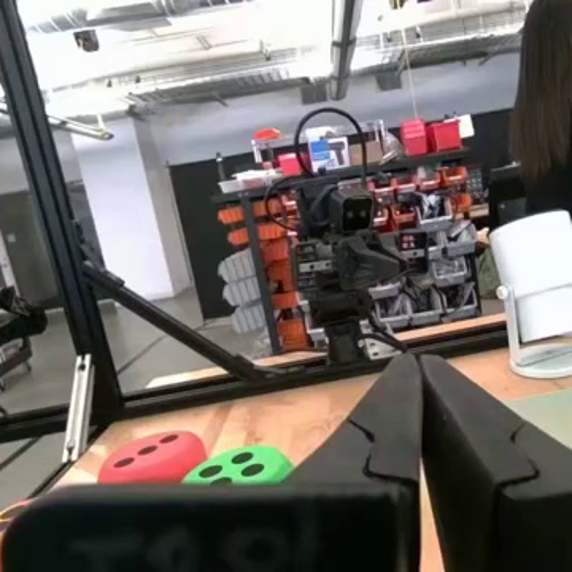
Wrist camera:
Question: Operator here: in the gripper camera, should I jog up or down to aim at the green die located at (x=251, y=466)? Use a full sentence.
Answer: From the wrist cam's viewpoint, getting the tool on the green die located at (x=251, y=466) means going down.

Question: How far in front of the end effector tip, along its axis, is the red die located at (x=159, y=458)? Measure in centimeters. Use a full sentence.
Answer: The forward offset of the red die located at (x=159, y=458) from the gripper's fingertips along the gripper's axis is 25.4 cm.

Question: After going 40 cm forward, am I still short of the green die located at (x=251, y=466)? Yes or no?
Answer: no

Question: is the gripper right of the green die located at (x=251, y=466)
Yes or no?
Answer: yes

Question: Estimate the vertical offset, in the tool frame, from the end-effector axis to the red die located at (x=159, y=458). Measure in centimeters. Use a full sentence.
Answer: For the arm to point straight at the red die located at (x=159, y=458), its up/down shift in the gripper frame is 22.5 cm down.

